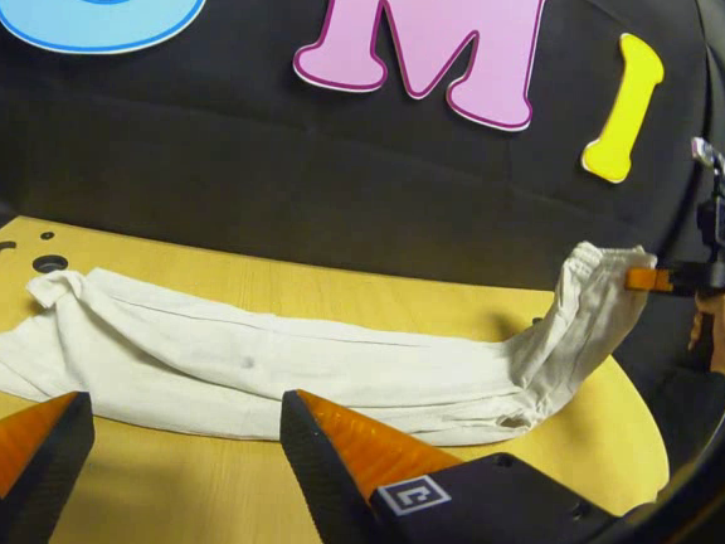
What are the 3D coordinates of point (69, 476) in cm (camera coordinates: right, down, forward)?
(-8.3, 8.3, 9.2)

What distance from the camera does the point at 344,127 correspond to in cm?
49.6

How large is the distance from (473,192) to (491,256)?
175mm

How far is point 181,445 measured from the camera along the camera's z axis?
319mm

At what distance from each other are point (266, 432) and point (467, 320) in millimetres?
421

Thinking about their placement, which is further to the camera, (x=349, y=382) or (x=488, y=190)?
(x=488, y=190)

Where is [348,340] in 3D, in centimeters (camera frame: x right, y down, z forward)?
(-1.4, 9.9, 51.6)

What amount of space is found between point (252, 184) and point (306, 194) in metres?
0.080

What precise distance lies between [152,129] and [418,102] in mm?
358

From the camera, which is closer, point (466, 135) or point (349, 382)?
point (349, 382)

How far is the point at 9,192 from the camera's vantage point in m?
0.457

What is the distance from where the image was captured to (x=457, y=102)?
0.496 metres

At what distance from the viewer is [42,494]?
6.7 centimetres

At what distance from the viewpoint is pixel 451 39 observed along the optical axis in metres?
0.435

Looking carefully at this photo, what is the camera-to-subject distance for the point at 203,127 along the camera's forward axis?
45.6 centimetres

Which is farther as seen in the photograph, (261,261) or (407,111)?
(261,261)

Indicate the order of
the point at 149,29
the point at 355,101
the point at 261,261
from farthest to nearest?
the point at 261,261 > the point at 355,101 > the point at 149,29

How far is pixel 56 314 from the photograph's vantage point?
350 millimetres

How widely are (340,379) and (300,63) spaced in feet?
1.361

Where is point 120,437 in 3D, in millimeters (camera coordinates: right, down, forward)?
(-199, 184, 295)

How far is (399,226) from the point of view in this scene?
2.110ft

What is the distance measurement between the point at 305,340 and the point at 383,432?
0.373 metres

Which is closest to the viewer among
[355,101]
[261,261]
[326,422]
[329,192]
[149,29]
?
[326,422]
